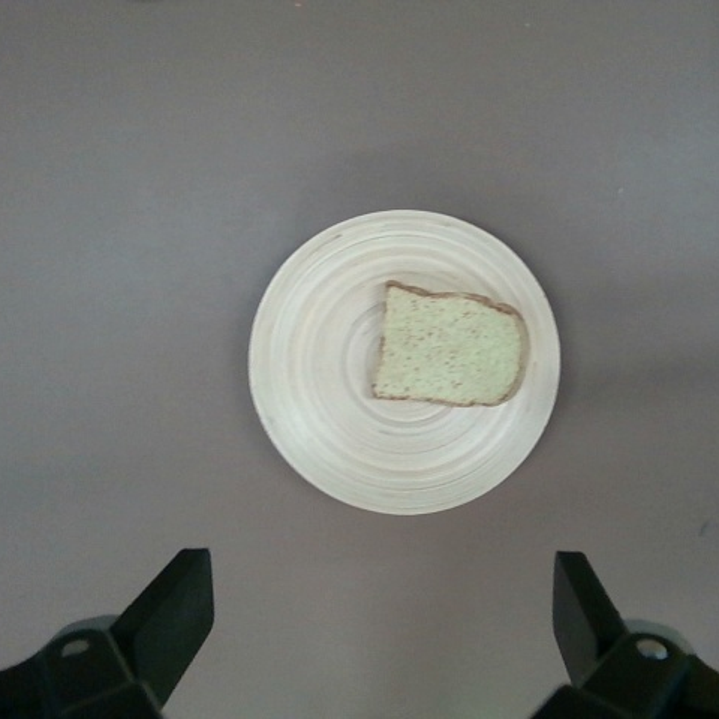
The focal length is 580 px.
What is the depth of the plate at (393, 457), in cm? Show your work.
Actual span ≈ 30.4 cm
Opposite edges: (249, 362), (559, 362)
Span in pixels = 559 - 249 = 310 px
Distance = focal length × actual span / span in pixels = 580 × 30.4 / 310 = 56.9 cm
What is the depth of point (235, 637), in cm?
64.5
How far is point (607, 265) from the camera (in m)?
0.590
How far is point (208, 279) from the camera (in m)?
0.586
